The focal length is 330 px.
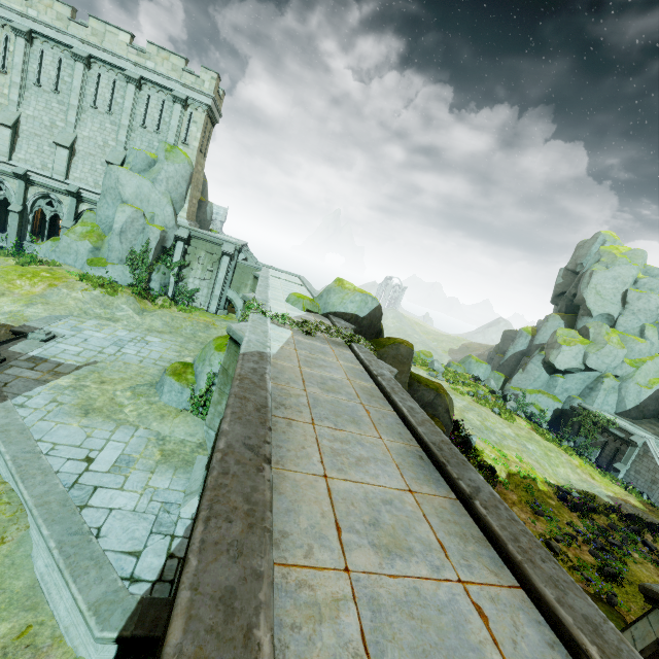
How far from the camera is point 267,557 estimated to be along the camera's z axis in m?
2.74

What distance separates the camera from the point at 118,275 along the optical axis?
2317cm

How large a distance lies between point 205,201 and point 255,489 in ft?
99.1

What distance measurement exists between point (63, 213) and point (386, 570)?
31.1 meters

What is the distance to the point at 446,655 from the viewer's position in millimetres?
2697

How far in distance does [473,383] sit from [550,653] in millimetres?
33894

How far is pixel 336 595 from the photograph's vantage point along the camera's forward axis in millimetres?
2871

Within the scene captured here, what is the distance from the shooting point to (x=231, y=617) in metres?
2.24

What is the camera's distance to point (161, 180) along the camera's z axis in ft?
77.2

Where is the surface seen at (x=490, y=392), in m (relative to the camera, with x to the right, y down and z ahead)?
(15.80, 6.21, 32.31)

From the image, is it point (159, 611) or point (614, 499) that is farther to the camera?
point (614, 499)

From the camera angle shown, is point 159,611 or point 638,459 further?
point 638,459

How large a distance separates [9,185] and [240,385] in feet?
96.4

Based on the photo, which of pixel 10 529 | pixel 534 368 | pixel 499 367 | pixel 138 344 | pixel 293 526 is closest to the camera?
pixel 293 526

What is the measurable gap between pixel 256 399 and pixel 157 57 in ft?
93.4

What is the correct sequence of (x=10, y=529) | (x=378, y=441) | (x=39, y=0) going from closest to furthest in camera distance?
(x=378, y=441), (x=10, y=529), (x=39, y=0)

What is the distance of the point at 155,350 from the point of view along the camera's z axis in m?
17.5

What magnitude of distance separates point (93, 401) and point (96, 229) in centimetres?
1739

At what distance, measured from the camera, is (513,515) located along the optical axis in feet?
14.9

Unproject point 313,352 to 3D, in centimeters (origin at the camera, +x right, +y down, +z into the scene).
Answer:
(-47, 68, 962)

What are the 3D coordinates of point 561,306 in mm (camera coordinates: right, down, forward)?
(27086, -2703, 38438)

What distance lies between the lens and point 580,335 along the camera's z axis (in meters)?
32.9

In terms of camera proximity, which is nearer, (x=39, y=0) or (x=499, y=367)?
(x=39, y=0)
